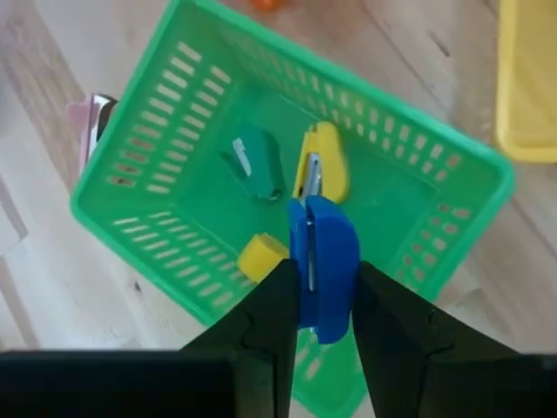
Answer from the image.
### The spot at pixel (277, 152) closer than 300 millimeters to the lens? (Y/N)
Y

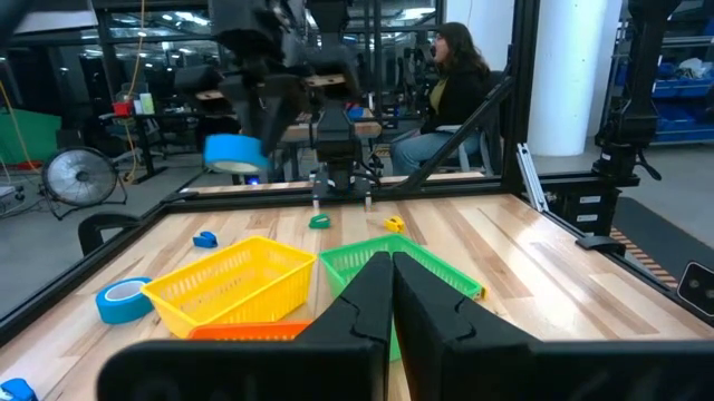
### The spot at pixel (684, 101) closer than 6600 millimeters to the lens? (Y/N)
Y

